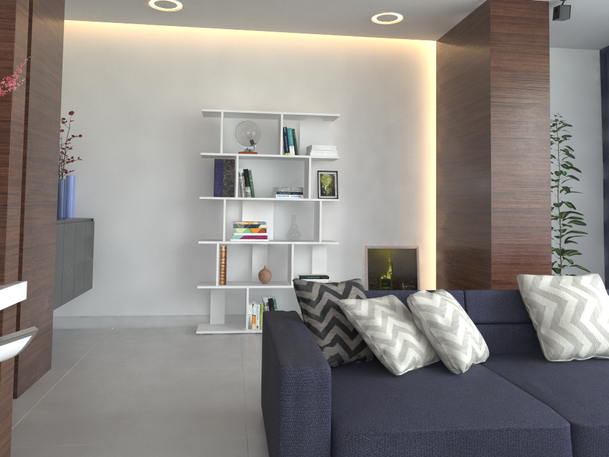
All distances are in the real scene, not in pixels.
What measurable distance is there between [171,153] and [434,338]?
9.93 feet

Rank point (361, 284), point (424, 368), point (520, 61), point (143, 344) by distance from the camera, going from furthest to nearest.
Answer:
point (143, 344), point (520, 61), point (361, 284), point (424, 368)

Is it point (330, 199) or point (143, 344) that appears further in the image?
point (330, 199)

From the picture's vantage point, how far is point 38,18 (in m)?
2.98

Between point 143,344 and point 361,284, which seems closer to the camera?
point 361,284

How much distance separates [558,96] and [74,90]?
434 cm

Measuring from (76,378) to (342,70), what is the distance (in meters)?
3.24

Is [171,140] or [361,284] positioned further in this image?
[171,140]

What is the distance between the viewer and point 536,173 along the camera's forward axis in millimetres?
3890

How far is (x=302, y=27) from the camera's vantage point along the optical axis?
4.51 metres

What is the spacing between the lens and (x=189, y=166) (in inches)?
185

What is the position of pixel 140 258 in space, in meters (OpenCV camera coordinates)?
(-1.39, 0.25, 4.68)

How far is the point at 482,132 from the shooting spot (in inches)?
156

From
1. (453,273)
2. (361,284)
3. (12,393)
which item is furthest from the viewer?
(453,273)

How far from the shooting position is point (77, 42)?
4.54m

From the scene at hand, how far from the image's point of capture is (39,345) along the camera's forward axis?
3.27 meters

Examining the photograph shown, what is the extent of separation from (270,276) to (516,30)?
269cm

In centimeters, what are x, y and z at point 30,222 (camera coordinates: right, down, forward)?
(-151, -4, 302)

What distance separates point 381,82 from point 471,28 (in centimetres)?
101

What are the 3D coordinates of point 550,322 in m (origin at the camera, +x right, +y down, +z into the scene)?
(1.17, 0.44, 2.65)

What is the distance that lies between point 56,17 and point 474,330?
2.99 metres

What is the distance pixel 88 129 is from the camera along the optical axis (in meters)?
4.58

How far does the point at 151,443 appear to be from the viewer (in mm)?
2443
